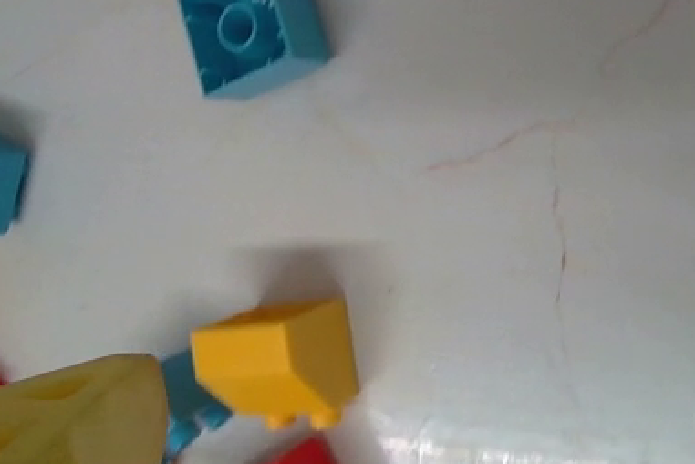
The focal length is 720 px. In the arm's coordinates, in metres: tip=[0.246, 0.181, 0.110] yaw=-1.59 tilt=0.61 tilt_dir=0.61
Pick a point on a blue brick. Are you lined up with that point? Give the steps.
Blue brick: pixel (252, 19)
Spot straight below the gripper: (577, 274)
Error right in the picture ≈ -0.085 m
Error up in the picture ≈ 0.067 m
Picture right, in the arm's axes = (cos(yaw), sin(yaw)) = (cos(-1.59), sin(-1.59)) = (-0.019, -1.000)
Picture up, in the arm's axes = (-sin(yaw), cos(yaw)) = (1.000, -0.019)
Move = error right × picture right + error up × picture up = -0.085 × (-0.019, -1.000) + 0.067 × (1.000, -0.019) = (0.069, 0.084) m
New position = tip + move = (0.246, 0.181) + (0.069, 0.084) = (0.315, 0.265) m
Distance to move = √(0.069² + 0.084²) = 0.109 m
Lined up (within 0.02 m)? 0.109 ≥ 0.02, so no
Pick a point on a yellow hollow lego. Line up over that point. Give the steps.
Yellow hollow lego: pixel (280, 360)
Spot straight below the gripper: (577, 274)
Error right in the picture ≈ -0.070 m
Error up in the picture ≈ -0.022 m
Picture right, in the arm's axes = (cos(yaw), sin(yaw)) = (cos(-1.59), sin(-1.59)) = (-0.019, -1.000)
Picture up, in the arm's axes = (-sin(yaw), cos(yaw)) = (1.000, -0.019)
Move = error right × picture right + error up × picture up = -0.070 × (-0.019, -1.000) + (-0.022) × (1.000, -0.019) = (-0.021, 0.070) m
New position = tip + move = (0.246, 0.181) + (-0.021, 0.070) = (0.225, 0.251) m
Distance to move = √((-0.021)² + 0.070²) = 0.073 m
Lined up to begin with (within 0.02 m)? 0.073 ≥ 0.02, so no
